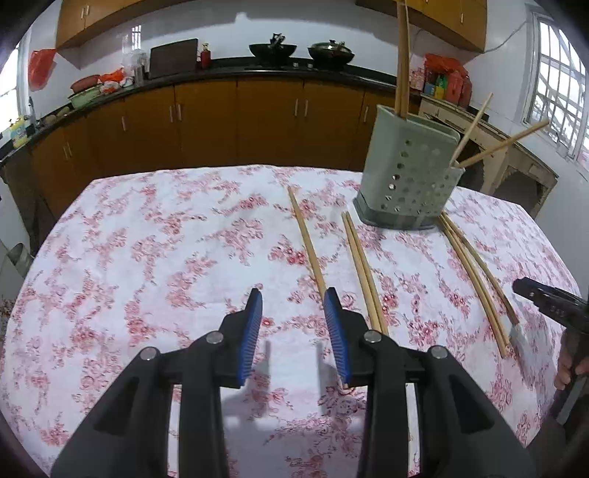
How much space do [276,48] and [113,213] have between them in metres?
1.35

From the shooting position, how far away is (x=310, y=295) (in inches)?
7.97

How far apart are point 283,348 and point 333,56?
5.243 feet

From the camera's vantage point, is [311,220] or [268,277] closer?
[268,277]

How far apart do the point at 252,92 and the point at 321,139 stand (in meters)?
0.53

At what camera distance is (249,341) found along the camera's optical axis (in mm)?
85

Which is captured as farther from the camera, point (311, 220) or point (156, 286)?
point (311, 220)

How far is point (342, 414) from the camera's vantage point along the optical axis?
12.7 cm

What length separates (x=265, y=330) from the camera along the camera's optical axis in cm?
17.4

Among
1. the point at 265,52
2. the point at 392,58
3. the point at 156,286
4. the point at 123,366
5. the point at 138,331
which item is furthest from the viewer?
the point at 392,58

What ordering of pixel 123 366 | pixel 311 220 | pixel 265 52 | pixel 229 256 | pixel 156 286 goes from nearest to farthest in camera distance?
pixel 123 366 < pixel 156 286 < pixel 229 256 < pixel 311 220 < pixel 265 52

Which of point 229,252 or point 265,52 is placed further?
point 265,52

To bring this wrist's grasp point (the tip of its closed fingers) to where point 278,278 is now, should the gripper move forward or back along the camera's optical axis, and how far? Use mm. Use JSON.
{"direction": "forward", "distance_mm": 83}

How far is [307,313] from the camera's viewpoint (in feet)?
0.62

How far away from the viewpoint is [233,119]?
117.8 cm

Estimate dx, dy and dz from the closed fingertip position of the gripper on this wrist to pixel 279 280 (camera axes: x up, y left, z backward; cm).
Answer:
(-0.4, 1.3, -8.1)

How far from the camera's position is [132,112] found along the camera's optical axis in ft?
3.23

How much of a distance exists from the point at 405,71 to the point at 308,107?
1.22m

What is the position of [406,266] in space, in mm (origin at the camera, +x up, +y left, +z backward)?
(-30, -131, -238)

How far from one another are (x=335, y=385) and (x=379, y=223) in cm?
20.8

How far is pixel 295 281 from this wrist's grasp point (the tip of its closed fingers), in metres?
0.08

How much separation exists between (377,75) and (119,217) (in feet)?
6.70

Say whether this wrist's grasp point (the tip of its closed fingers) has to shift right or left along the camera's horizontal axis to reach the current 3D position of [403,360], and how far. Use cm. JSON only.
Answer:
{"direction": "right", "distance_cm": 3.8}

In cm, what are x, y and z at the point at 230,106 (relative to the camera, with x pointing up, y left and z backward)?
(78.1, 36.6, -111.5)

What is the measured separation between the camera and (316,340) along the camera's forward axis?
17.2 centimetres

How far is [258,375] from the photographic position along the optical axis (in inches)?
5.74

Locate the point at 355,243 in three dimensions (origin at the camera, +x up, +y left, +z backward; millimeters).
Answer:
(-4, -69, -250)
